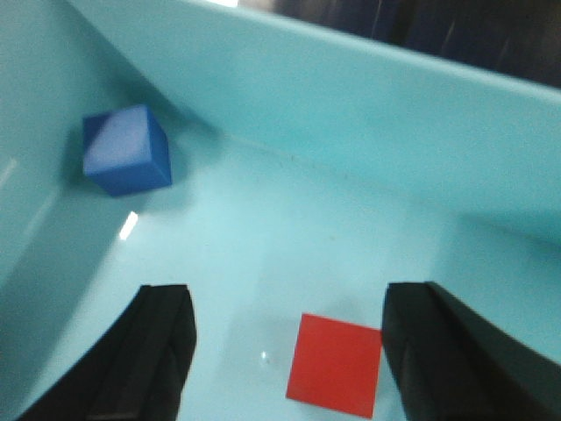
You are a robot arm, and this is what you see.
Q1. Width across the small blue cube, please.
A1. 4.6 centimeters.

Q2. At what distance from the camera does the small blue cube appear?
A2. 23.0 centimeters.

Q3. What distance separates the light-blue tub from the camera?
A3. 24.5 centimeters.

